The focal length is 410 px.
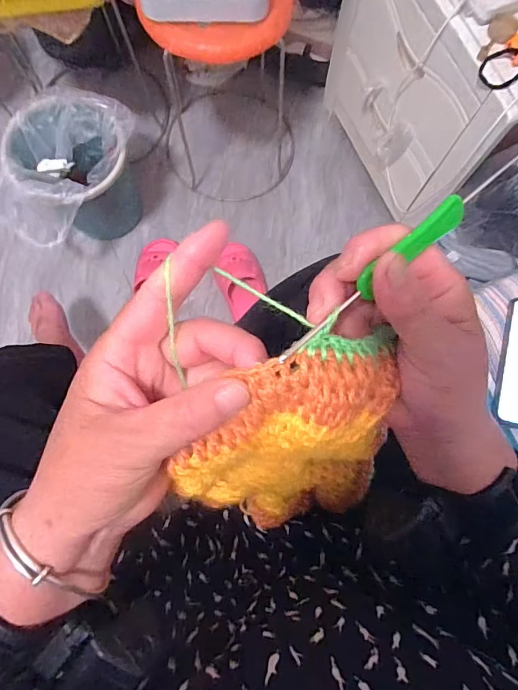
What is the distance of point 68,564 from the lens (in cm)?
19.8

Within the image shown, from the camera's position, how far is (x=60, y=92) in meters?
0.881

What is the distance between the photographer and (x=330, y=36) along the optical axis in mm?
1054

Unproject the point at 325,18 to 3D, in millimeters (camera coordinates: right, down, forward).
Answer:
(170, -828, 1028)

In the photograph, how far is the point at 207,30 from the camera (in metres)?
0.739

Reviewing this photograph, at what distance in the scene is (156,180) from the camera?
1.161m

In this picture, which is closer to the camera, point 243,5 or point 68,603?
point 68,603

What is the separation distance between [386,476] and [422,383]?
0.551ft

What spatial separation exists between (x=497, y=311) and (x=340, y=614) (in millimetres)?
431

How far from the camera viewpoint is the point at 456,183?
2.647ft

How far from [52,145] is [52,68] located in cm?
53.0

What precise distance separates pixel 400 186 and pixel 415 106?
0.625 ft

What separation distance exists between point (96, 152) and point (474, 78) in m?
0.839

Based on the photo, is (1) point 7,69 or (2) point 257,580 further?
(1) point 7,69

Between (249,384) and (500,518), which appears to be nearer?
(249,384)

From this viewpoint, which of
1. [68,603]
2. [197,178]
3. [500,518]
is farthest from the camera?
[197,178]

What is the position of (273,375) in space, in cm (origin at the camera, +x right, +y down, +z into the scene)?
(0.6, 1.2, 17.2)

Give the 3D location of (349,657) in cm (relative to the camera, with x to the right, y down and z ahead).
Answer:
(4.4, 14.8, 19.7)

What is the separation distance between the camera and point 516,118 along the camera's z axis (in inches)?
25.40

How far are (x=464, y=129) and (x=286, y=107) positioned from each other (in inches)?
25.42

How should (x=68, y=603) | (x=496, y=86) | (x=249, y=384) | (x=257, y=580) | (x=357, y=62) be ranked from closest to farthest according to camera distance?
(x=249, y=384)
(x=68, y=603)
(x=257, y=580)
(x=496, y=86)
(x=357, y=62)

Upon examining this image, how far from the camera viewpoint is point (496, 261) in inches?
36.09

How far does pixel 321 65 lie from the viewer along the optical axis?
116.2 centimetres
